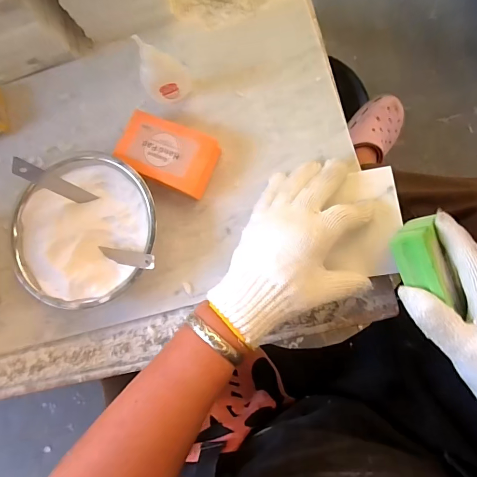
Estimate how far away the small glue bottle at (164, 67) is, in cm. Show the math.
Edges: (132, 36), (185, 97)
Actual size ≈ 8.1 cm
Size in pixels = sqrt((185 - 132)^2 + (97 - 36)^2) = 81 px
Focal length ≈ 370 px
Distance from the camera = focal length * actual size / size in pixels = 370 * 8.1 / 81 = 37.0 cm
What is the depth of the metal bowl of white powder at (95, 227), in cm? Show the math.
Edges: (83, 154), (83, 308)
Actual size ≈ 15.6 cm
Size in pixels = 308 - 154 = 154 px
Distance from the camera = focal length * actual size / size in pixels = 370 * 15.6 / 154 = 37.5 cm
